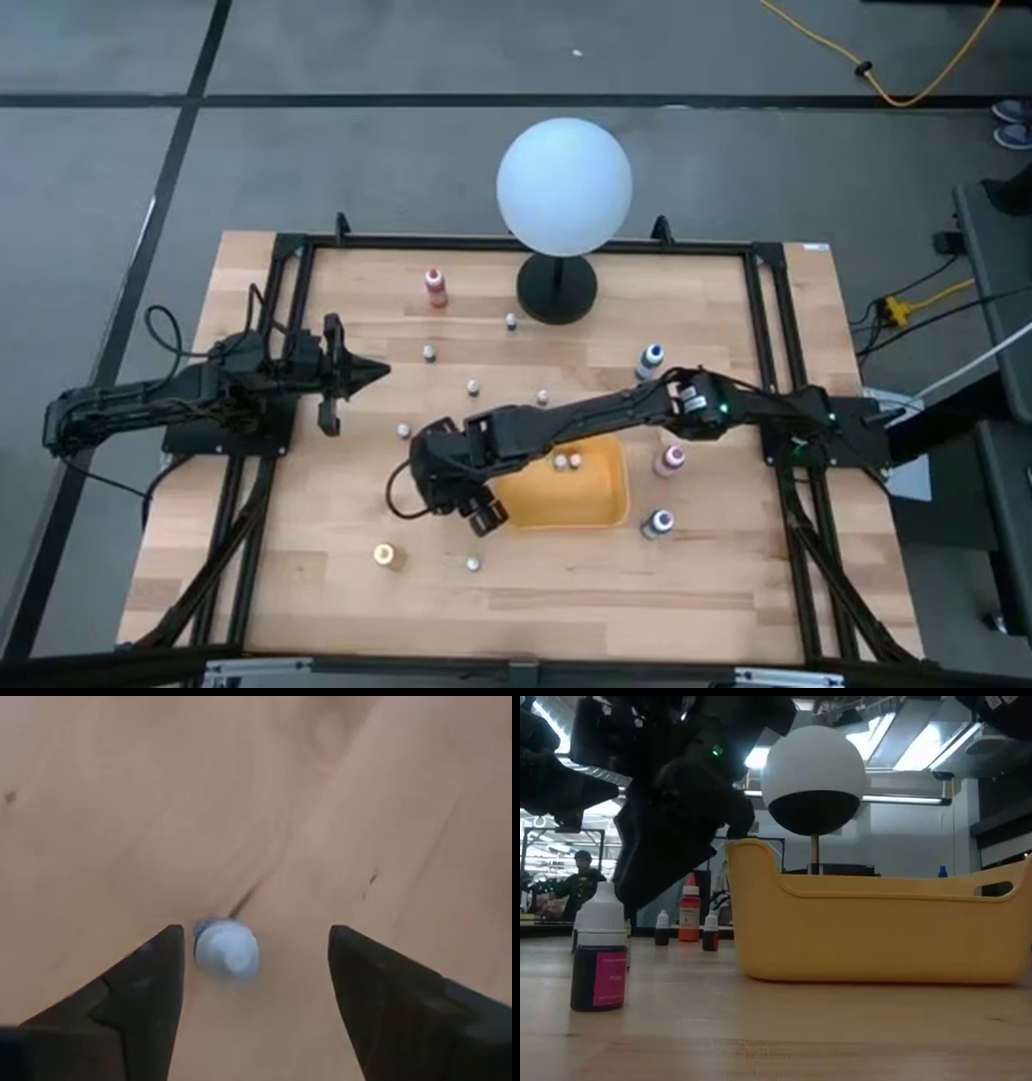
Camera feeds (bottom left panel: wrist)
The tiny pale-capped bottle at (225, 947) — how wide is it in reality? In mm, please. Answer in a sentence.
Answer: Side to side, the width of the tiny pale-capped bottle at (225, 947) is about 20 mm.
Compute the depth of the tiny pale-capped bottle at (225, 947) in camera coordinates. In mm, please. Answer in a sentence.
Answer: The distance between the lens and the tiny pale-capped bottle at (225, 947) is 118 mm.
